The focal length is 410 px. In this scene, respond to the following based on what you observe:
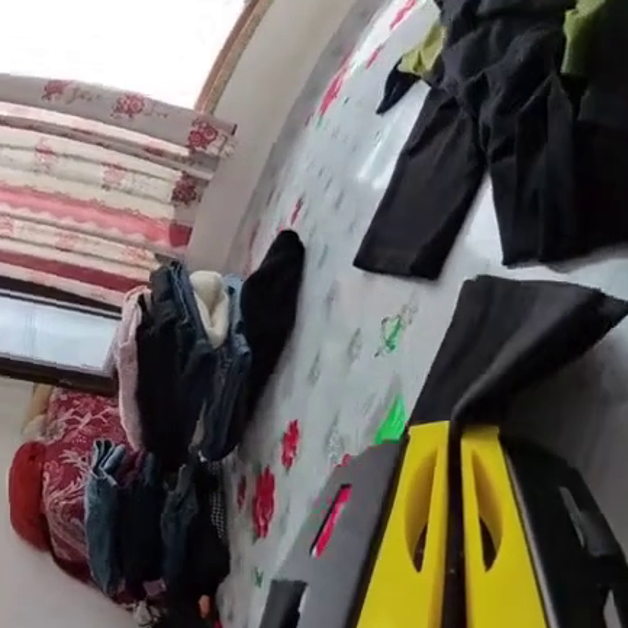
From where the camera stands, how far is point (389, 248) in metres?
0.56

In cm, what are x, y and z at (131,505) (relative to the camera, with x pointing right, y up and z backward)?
(-56.0, -50.5, -106.8)

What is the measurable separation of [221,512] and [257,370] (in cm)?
49.7

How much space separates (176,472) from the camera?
1.14 metres

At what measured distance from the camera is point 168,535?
42.40 inches

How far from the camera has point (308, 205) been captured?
1.17 m

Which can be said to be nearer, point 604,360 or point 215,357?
point 604,360

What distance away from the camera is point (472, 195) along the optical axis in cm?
43.5

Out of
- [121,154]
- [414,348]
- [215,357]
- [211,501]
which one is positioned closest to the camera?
[414,348]

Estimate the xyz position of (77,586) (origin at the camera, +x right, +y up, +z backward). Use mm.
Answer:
(-1344, -1256, -1682)

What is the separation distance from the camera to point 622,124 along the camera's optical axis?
0.18 m

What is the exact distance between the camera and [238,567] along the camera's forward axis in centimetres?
89.5

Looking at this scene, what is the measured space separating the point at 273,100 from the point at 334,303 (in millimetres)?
1621

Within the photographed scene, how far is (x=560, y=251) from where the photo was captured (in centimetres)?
27.4

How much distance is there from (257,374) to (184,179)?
4.512ft

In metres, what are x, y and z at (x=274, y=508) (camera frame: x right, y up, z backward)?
(-0.090, -0.366, -0.738)

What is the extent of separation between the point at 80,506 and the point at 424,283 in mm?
1707

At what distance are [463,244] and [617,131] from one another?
23.4cm

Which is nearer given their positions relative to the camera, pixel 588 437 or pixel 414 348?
pixel 588 437

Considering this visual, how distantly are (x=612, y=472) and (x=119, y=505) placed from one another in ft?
4.08

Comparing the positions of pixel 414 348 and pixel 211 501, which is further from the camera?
pixel 211 501

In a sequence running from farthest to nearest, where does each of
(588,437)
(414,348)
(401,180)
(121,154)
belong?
(121,154)
(401,180)
(414,348)
(588,437)

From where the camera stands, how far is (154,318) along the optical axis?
91.9 cm
